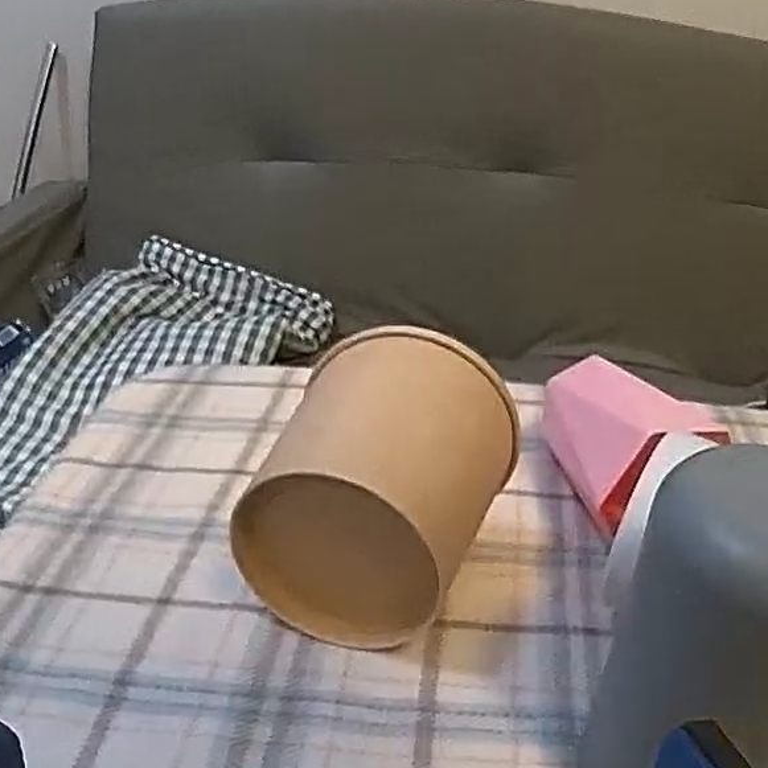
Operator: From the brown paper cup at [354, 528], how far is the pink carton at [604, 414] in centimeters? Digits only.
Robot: 12.9
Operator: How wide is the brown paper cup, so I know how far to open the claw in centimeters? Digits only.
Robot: 7.0
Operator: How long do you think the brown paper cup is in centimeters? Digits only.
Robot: 11.7
